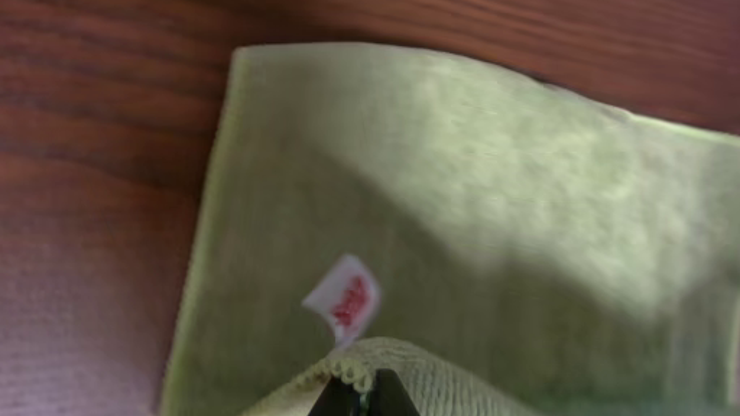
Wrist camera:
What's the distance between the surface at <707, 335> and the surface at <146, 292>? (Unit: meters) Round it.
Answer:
0.30 metres
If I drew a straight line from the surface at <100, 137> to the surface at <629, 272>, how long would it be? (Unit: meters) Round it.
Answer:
0.25 metres
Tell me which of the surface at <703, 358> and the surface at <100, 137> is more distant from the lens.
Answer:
the surface at <703, 358>
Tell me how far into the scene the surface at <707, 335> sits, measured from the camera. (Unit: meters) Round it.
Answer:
0.28 metres
